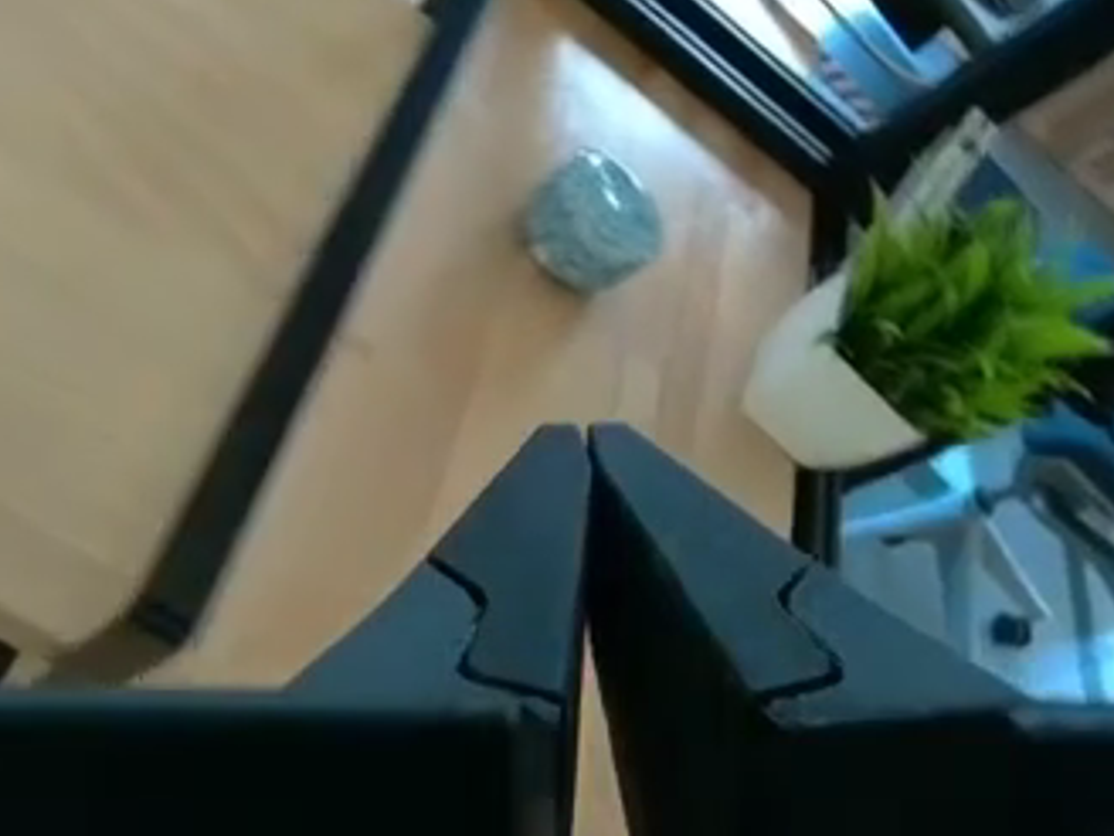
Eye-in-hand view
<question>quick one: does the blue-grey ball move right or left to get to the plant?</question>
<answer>right</answer>
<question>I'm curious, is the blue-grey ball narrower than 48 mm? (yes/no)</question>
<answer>no</answer>
